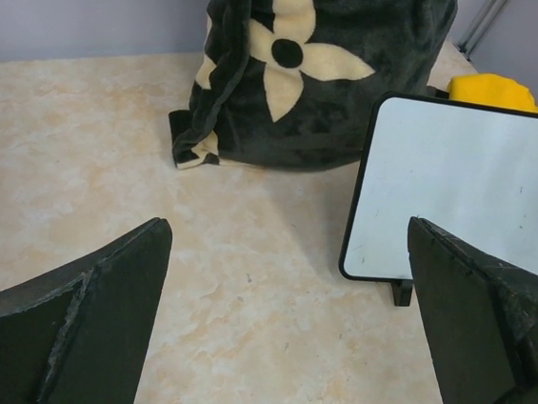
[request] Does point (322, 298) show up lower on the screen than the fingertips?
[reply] yes
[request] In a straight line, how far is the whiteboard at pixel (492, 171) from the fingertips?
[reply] approximately 36.5 cm
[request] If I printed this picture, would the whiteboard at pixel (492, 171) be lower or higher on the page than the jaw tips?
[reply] higher
